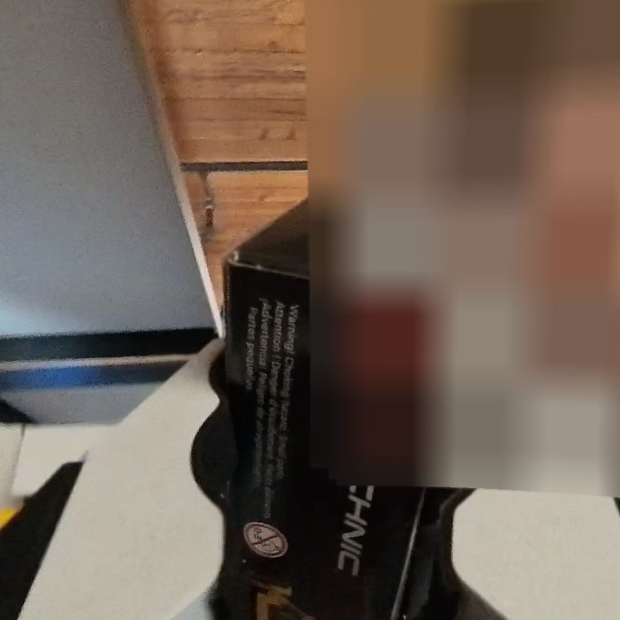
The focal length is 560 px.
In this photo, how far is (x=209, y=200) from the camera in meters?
3.390

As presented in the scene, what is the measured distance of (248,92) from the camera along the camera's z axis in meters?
2.790

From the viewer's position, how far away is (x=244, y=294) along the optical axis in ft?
0.355

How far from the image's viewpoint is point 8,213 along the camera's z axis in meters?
0.777

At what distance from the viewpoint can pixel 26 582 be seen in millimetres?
71

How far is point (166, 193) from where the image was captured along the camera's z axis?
756mm
